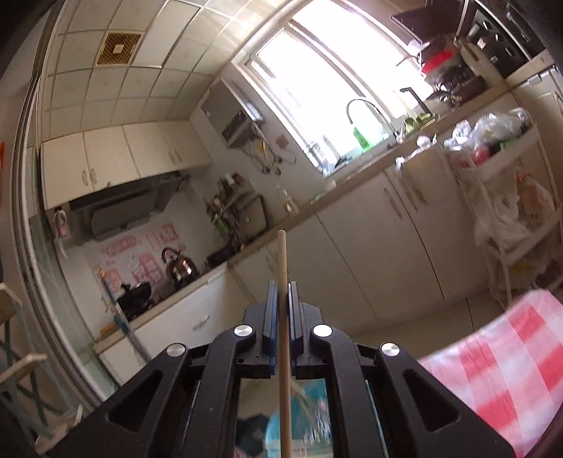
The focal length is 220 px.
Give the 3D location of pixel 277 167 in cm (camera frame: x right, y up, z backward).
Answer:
(-4.4, 53.3, -163.6)

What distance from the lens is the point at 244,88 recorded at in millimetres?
1521

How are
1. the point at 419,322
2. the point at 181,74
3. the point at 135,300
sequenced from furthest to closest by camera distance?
the point at 181,74 > the point at 135,300 > the point at 419,322

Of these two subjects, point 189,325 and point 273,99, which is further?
point 273,99

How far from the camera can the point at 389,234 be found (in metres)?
0.853

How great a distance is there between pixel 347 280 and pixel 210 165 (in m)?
1.635

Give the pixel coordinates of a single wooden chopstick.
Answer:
(283, 317)

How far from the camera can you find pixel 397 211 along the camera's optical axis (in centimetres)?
80.0

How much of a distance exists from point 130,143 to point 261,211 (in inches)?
51.57

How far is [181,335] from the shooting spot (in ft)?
3.344

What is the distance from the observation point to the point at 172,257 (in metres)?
1.506

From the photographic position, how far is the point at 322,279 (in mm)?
1118

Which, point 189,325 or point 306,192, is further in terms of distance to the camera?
point 306,192

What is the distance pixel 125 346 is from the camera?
0.764 meters

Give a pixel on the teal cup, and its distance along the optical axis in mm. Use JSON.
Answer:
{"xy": [310, 419], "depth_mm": 188}

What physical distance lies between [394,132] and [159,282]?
1990 mm

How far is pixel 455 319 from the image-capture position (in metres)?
0.699

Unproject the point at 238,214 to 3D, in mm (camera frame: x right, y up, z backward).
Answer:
(-390, 190, -1845)

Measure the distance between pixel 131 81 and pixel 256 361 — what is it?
6.342 ft
